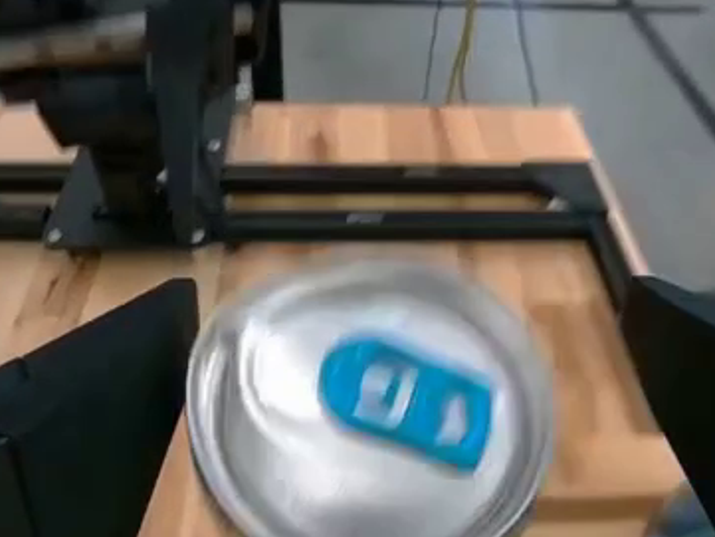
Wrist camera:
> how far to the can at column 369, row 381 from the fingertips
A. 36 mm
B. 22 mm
B
